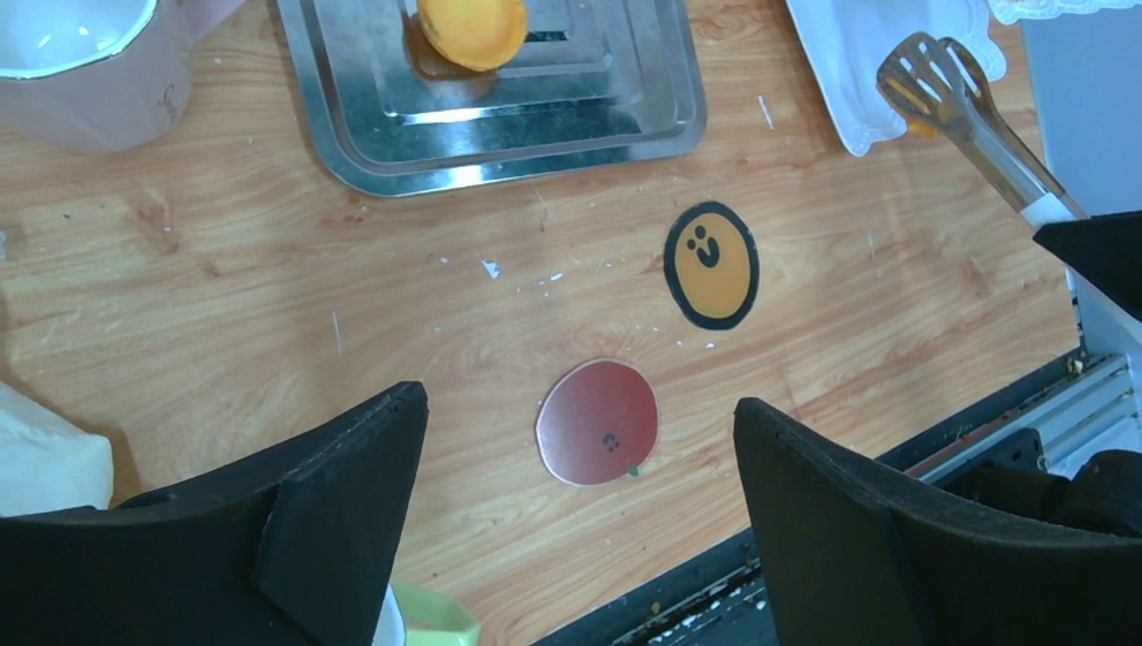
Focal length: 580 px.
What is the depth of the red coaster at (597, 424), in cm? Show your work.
Physical size ≈ 7.9 cm
Opposite edges: (597, 360), (597, 483)
Apparent size = 483 - 360 = 123 px
Distance from the camera = focal length · physical size / apparent size = 580 · 7.9 / 123 = 37.3 cm
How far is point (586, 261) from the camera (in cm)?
37.5
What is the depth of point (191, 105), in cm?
28.5
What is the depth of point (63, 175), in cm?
26.3
